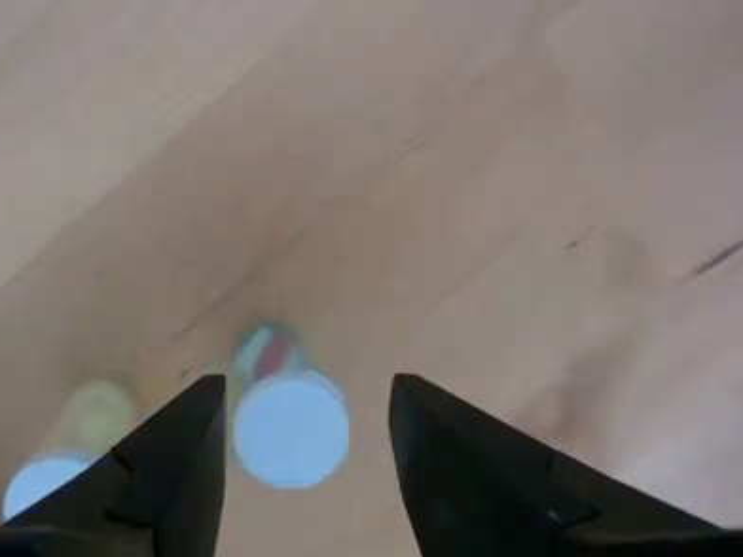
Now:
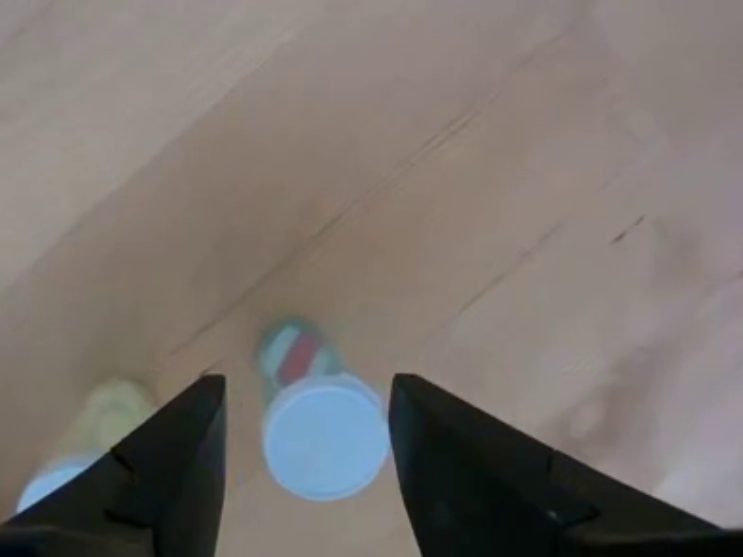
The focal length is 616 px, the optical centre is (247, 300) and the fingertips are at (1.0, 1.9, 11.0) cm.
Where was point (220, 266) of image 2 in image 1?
[198, 271]
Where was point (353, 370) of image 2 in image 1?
[320, 367]
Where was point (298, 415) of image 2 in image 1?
[267, 409]
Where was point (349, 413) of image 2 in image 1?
[316, 407]
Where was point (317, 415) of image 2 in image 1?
[284, 409]
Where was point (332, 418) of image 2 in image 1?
[298, 411]
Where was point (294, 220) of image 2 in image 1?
[267, 228]
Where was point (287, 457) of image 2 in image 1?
[257, 448]
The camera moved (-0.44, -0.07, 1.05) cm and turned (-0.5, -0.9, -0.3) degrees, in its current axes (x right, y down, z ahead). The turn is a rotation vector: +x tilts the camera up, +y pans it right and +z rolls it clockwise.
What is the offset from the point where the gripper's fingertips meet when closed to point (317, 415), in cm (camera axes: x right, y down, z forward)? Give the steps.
In image 1: (284, 409)
Lens distortion: small
Without the rotation = (284, 409) rotated by (0.5, 0.9, 0.3) degrees = (293, 404)
Shift in x = 293 - 317 = -24 px
Pixels from centre = 293 - 247 = 46 px
Depth = (focal length * move right - pixels from centre * move ahead) / shift = (616 * (-0.44) - 46 * 1.05) / (-24) = (-271.04 - 48.3) / (-24) = -319.34 / (-24) = 13.3 cm
Right of the camera = (x - centre x) * depth / focal length = (317 - 247) * 13.3 / 616 = 1.5 cm
Down from the camera = (y - centre y) * depth / focal length = (415 - 300) * 13.3 / 616 = 2.5 cm
Offset = (right, down, depth) - fingertips = (1.5, 2.5, 13.3) - (1.0, 1.9, 11.0) = (0.5, 0.6, 2.3) cm
Between the fingers? no
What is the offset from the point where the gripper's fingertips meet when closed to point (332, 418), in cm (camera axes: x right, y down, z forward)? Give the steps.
In image 1: (298, 411)
Lens distortion: small
Without the rotation = (298, 411) rotated by (0.5, 0.9, 0.3) degrees = (307, 406)
Shift in x = 307 - 332 = -25 px
Pixels from centre = 307 - 247 = 60 px
Depth = (focal length * move right - pixels from centre * move ahead) / shift = (616 * (-0.44) - 60 * 1.05) / (-25) = (-271.04 - 63) / (-25) = -334.04 / (-25) = 13.4 cm
Right of the camera = (x - centre x) * depth / focal length = (332 - 247) * 13.4 / 616 = 1.8 cm
Down from the camera = (y - centre y) * depth / focal length = (418 - 300) * 13.4 / 616 = 2.6 cm
Offset = (right, down, depth) - fingertips = (1.8, 2.6, 13.4) - (1.0, 1.9, 11.0) = (0.8, 0.7, 2.4) cm
Between the fingers? no
